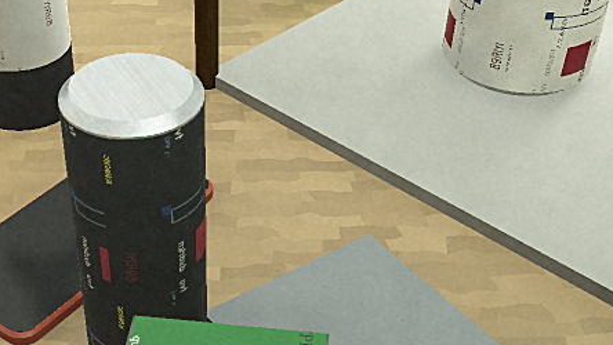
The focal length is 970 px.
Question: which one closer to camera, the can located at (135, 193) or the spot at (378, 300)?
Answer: I'd say the can located at (135, 193).

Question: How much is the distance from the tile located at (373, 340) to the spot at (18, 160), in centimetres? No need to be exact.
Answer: My estimate is 23 centimeters.

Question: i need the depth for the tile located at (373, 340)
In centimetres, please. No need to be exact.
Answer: It's about 43 centimeters away.

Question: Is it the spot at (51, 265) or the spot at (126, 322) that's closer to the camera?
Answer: That would be the spot at (126, 322).

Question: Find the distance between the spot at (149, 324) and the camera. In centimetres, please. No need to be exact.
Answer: It's 29 centimeters away.

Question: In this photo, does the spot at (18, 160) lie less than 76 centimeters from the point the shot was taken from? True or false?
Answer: True.

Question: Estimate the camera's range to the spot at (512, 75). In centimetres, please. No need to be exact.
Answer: It's about 57 centimeters away.

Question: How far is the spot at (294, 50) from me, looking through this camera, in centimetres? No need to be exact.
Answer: Roughly 62 centimeters.

